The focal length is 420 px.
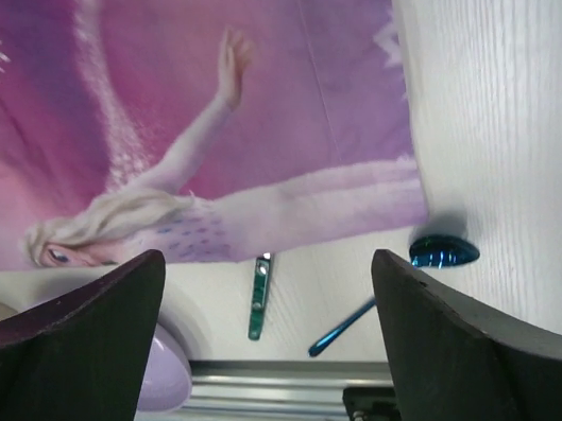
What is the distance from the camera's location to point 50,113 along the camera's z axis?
0.299 meters

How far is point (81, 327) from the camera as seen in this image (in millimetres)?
85

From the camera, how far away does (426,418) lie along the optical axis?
0.328ft

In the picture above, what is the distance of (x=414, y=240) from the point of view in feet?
1.001

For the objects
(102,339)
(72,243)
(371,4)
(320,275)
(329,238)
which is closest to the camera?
(102,339)

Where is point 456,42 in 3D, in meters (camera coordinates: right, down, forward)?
(0.095, -0.090, 0.221)

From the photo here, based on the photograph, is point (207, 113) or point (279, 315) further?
point (279, 315)

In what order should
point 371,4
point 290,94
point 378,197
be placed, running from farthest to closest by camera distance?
1. point 378,197
2. point 290,94
3. point 371,4

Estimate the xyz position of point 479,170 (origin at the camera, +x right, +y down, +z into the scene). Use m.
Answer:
(0.126, -0.026, 0.262)

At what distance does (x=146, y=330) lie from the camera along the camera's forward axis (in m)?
0.127

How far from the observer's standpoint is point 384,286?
0.444 ft

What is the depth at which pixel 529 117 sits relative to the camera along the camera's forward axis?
237 mm

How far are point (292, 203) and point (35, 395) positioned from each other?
0.810 ft

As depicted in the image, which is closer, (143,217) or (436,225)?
(436,225)

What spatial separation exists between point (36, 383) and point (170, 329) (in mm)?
391

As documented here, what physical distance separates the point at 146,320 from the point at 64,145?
0.240 m

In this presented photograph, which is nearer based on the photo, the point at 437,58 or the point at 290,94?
the point at 437,58

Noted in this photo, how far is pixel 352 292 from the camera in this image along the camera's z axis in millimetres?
351

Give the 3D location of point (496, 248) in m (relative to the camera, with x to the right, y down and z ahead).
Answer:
(0.153, 0.027, 0.295)

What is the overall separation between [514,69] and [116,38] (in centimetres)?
23.5

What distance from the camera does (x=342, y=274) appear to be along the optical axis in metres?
0.341

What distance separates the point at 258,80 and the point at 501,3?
136 millimetres

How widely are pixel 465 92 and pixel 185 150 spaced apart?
185 millimetres
